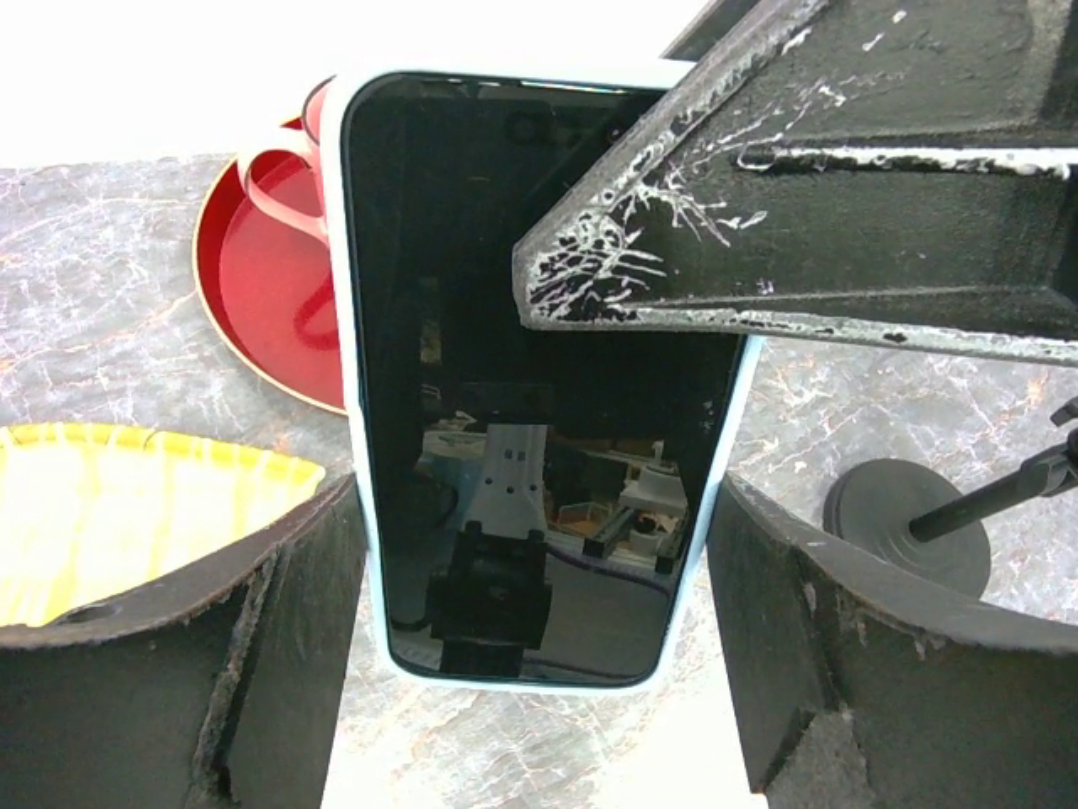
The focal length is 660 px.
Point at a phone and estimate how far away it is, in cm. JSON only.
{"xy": [541, 471], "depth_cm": 13.5}
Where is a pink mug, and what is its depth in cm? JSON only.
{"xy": [297, 142], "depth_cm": 37.8}
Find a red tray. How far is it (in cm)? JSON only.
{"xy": [263, 282], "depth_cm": 46.5}
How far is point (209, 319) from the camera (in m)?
0.419
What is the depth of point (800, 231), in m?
0.089
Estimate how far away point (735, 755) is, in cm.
37.0
